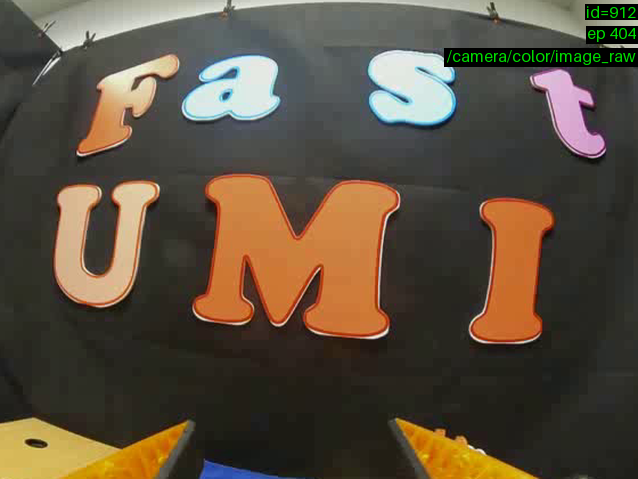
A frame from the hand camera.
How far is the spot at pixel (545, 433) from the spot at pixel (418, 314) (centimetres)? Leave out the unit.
39.8
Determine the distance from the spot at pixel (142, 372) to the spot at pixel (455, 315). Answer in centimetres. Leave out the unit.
58.4
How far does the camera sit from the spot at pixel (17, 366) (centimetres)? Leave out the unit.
60.2
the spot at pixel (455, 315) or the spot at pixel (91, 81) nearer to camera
spot at pixel (455, 315)
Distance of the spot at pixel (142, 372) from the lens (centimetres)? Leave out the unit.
60.1
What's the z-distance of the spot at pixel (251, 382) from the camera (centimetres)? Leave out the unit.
58.8
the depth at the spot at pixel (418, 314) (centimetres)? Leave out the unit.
58.6
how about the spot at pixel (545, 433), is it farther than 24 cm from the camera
yes
